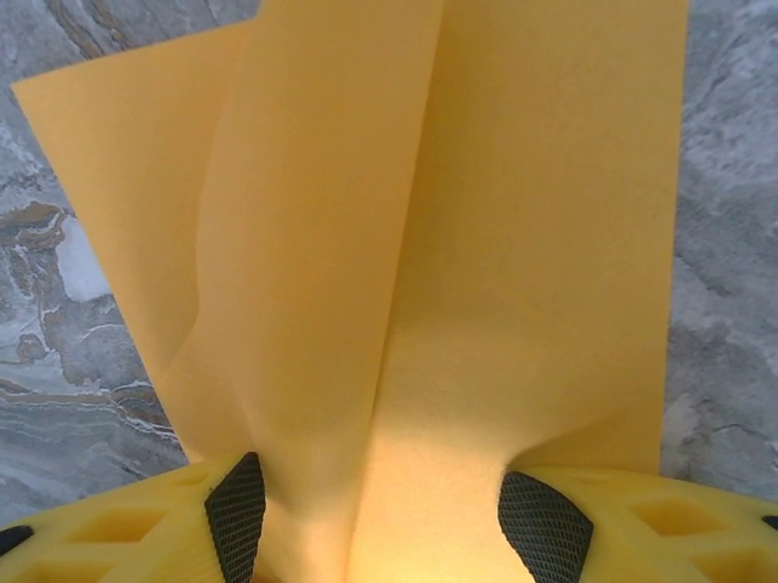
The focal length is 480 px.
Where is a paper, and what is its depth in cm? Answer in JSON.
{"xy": [382, 236], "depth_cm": 7.2}
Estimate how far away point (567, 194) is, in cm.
6.4
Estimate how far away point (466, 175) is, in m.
0.066
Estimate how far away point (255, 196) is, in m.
0.073
